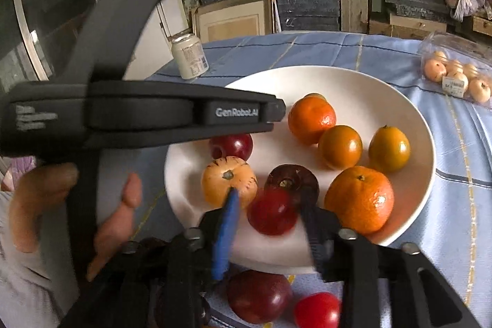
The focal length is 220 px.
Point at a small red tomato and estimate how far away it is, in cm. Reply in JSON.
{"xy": [271, 214], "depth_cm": 12.8}
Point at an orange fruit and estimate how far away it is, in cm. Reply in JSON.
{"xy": [360, 195], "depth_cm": 11.9}
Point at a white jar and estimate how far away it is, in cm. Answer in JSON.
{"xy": [188, 53], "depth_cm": 39.0}
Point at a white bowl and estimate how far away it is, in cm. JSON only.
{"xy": [364, 103], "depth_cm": 23.9}
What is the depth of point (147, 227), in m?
0.183
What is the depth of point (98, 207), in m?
0.076
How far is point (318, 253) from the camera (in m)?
0.071
